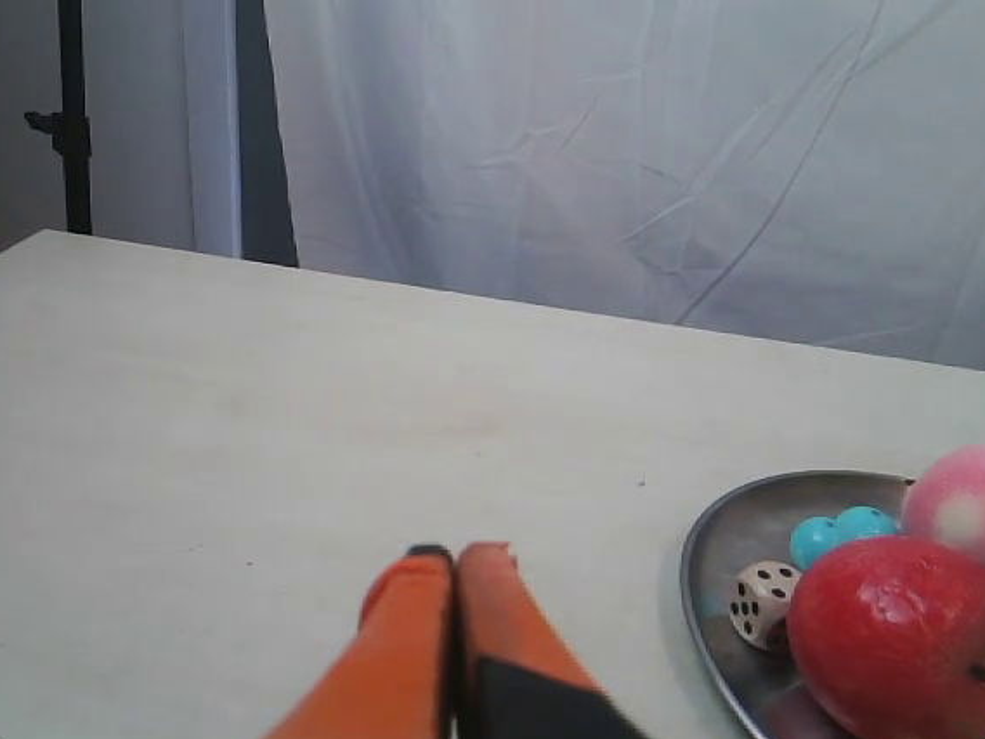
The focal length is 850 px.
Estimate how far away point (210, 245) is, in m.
1.12
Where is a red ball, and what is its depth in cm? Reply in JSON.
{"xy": [895, 642], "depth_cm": 30.9}
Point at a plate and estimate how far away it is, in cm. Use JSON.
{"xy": [722, 590], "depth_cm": 40.6}
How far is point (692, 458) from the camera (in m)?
0.51
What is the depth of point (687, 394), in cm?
58.5
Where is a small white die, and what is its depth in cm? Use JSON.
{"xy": [758, 602], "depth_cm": 37.3}
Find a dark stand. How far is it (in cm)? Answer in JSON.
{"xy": [68, 124], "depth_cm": 80.3}
